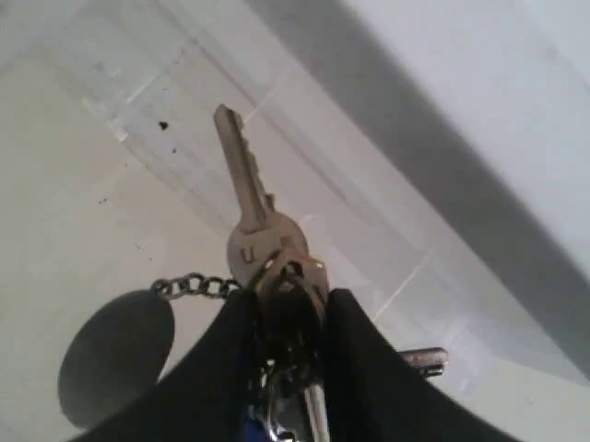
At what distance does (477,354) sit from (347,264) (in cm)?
11.4

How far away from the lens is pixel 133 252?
0.818ft

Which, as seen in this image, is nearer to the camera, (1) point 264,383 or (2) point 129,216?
(1) point 264,383

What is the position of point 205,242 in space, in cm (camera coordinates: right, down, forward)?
(-5.1, 2.4, 26.2)

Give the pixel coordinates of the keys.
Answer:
(263, 241)

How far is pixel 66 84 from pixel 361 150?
0.178 m

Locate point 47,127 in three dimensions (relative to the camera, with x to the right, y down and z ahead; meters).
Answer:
(-0.130, -0.039, 0.241)

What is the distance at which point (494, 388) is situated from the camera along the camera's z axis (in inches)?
12.36

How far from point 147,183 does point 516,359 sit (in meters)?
0.276

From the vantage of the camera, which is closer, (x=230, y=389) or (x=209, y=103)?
(x=230, y=389)

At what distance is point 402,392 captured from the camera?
72mm

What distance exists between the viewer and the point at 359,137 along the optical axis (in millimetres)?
302

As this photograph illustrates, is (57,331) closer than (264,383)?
No

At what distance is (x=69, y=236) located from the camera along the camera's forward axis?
0.787ft

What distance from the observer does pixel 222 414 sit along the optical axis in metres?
0.065

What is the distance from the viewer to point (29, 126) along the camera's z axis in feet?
0.783

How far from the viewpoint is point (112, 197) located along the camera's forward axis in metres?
0.248

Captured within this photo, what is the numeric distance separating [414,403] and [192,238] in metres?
0.205
